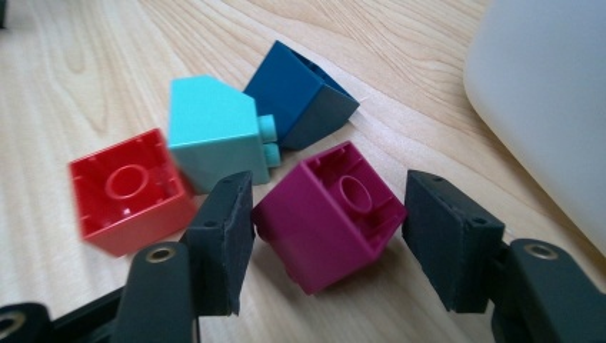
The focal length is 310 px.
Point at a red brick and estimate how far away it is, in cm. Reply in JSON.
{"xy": [130, 190], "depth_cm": 10.6}
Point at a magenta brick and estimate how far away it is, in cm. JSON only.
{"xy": [329, 215], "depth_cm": 7.0}
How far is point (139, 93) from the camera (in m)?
0.15
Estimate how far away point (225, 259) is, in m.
0.07
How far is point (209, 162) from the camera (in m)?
0.10
